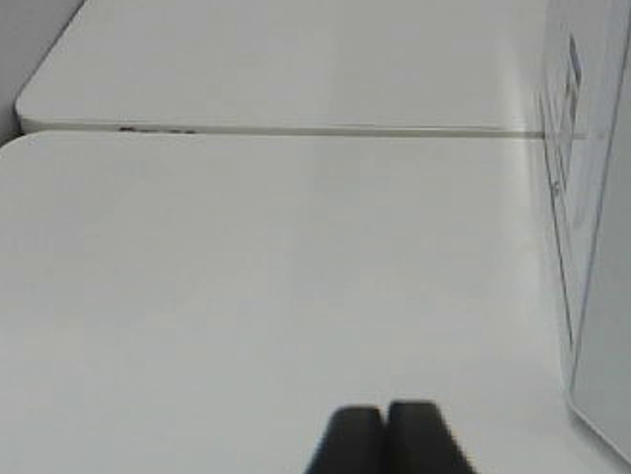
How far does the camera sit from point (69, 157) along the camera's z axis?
1.995ft

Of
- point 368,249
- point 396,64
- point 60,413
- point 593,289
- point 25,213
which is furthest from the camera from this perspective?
point 396,64

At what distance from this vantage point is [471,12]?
0.741 metres

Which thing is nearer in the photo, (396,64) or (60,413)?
(60,413)

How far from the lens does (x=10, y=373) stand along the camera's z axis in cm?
46.1

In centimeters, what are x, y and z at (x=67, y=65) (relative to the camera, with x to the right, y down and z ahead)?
(-17.9, -12.4, 70.4)

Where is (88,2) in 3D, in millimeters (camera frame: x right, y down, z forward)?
(-183, -190, 787)

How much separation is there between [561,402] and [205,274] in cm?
19.9

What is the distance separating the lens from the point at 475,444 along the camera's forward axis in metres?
0.406

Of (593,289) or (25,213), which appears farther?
(25,213)

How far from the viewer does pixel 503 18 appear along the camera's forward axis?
72.9 cm

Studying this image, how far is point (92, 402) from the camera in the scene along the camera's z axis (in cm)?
44.1

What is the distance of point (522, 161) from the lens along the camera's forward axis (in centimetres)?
57.4

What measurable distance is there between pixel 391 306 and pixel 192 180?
0.166 m

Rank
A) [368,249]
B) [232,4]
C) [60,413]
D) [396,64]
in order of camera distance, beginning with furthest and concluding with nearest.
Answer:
[232,4]
[396,64]
[368,249]
[60,413]

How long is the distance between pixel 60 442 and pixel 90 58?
366 millimetres

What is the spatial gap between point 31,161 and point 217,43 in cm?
18.3

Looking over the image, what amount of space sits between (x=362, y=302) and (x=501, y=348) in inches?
3.00

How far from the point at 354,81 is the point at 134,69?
160 mm

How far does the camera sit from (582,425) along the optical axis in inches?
16.14

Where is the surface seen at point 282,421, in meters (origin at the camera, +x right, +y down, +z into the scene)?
(-0.015, 0.082, 0.423)

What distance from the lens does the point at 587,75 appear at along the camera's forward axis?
1.257ft
